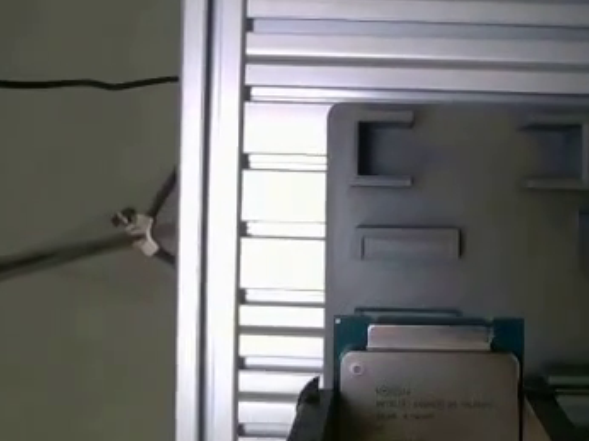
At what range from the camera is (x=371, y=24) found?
385mm

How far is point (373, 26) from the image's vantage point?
0.385 m

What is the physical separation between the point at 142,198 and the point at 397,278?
0.955 m

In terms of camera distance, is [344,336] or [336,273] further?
[336,273]

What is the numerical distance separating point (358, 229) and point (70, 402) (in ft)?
3.604

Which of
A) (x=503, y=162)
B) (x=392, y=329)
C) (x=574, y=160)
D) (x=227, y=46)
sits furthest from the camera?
(x=227, y=46)

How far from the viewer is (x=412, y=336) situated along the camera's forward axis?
0.161 metres

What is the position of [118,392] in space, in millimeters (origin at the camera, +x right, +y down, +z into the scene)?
(-325, 320, 1304)

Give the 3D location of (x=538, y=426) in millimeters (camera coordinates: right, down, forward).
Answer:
(51, 44, 137)

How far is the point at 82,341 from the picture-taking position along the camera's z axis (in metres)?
1.306

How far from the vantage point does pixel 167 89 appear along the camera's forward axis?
4.127ft

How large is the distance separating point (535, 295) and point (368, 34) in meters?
0.178

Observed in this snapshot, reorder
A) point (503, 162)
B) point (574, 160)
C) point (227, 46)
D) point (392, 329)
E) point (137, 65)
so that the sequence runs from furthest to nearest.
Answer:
point (137, 65) > point (227, 46) > point (503, 162) > point (574, 160) > point (392, 329)

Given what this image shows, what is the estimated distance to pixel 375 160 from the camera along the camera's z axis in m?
0.381

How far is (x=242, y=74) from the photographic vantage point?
399 mm

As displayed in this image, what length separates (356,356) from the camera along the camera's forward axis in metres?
0.158

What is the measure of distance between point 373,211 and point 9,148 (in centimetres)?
108.9

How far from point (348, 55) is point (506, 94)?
94mm

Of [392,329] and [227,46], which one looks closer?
[392,329]

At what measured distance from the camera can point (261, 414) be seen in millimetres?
404

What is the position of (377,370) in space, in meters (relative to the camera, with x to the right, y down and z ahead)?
(0.019, 0.035, 0.157)

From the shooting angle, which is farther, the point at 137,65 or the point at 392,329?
the point at 137,65

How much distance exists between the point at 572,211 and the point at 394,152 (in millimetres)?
107
